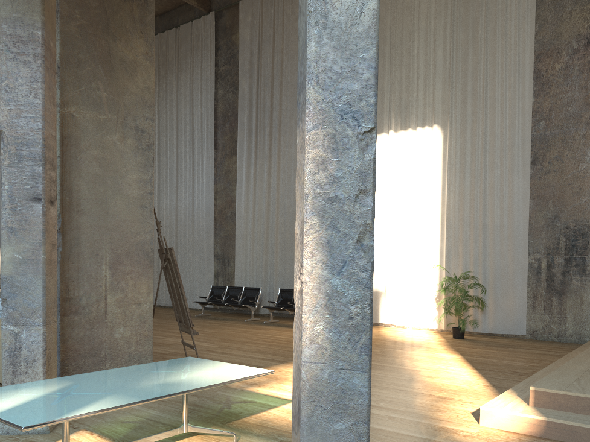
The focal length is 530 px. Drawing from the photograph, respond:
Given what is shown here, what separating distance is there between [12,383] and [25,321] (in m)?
0.49

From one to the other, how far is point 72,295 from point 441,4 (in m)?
10.1

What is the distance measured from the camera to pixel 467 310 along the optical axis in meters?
10.2

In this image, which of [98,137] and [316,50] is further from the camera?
[98,137]

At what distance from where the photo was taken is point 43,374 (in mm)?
3995

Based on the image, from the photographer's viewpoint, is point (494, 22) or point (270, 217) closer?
point (494, 22)

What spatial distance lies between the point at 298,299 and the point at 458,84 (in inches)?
399

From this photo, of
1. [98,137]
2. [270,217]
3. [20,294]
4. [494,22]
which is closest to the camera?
[20,294]

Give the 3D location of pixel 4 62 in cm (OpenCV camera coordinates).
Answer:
(-219, -118, 417)

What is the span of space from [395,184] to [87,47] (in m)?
8.09

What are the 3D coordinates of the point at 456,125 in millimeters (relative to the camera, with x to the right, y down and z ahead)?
(3359, -1961, 11451)

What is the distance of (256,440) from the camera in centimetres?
385

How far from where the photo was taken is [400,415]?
4607 millimetres

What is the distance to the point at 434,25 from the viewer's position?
1199cm

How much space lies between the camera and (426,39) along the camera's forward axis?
39.5 feet

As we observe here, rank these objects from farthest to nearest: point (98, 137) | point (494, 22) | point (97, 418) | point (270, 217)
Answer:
point (270, 217) > point (494, 22) > point (98, 137) > point (97, 418)

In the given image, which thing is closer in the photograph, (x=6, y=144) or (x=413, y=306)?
(x=6, y=144)

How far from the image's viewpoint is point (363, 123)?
245 cm

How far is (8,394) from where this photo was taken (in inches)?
118

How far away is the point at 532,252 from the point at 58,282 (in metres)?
8.78

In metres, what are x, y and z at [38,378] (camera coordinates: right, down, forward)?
(-1.99, 1.22, 3.98)

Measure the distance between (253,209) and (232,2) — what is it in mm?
6011

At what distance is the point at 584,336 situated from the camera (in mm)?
9705
